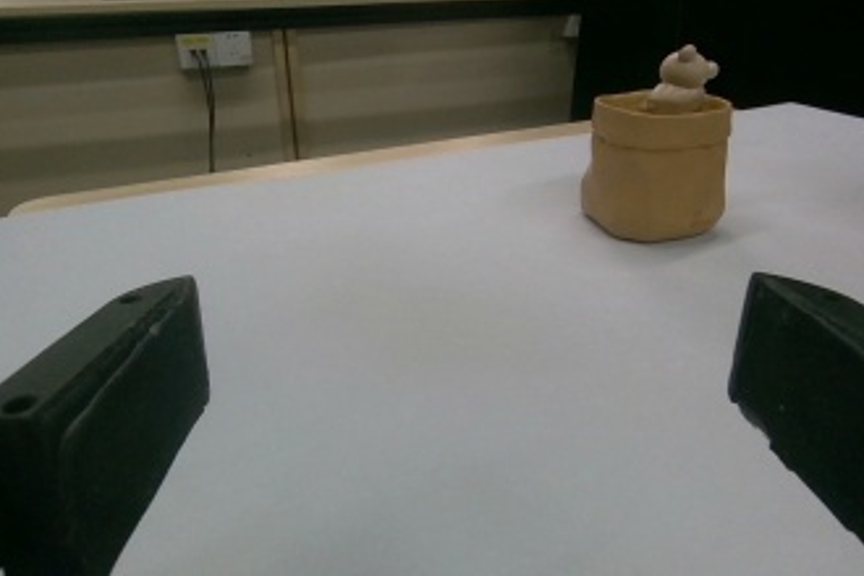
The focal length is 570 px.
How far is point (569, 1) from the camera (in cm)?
165.5
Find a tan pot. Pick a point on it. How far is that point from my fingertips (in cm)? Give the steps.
Where the fingertips would meet: pixel (460, 300), depth ≈ 11.4 cm
Tan pot: pixel (655, 166), depth ≈ 31.8 cm
Ahead = object depth - fingertip depth = 31.8 - 11.4 = 20.4 cm
Right of the fingertips ≈ 12.7 cm
Down from the fingertips ≈ -6.2 cm
Distance = sqrt(ahead^2 + right^2 + down^2) = sqrt(20.4^2 + 12.7^2 + (-6.2)^2) = 24.8 cm
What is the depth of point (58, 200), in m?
0.472
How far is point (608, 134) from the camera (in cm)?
32.7
